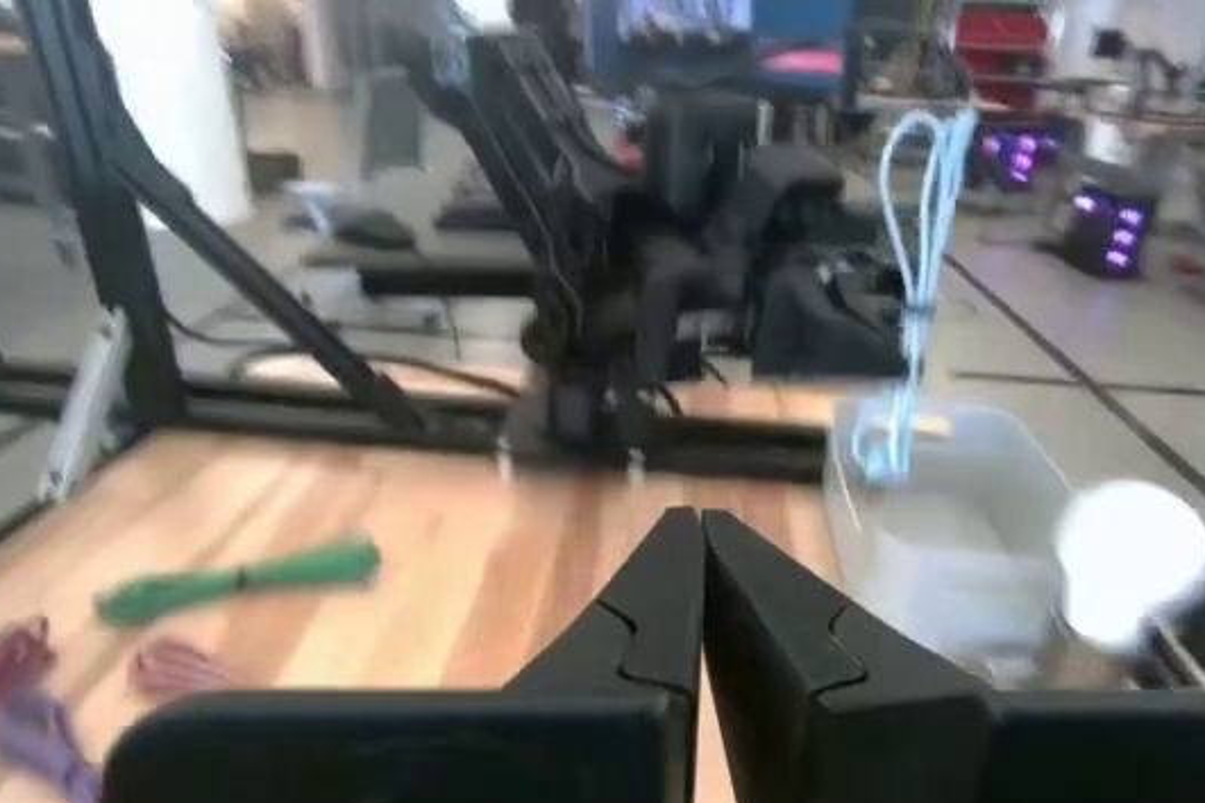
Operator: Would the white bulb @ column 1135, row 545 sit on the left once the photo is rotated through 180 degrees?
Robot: yes
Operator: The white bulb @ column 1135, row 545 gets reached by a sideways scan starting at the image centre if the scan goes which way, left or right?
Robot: right
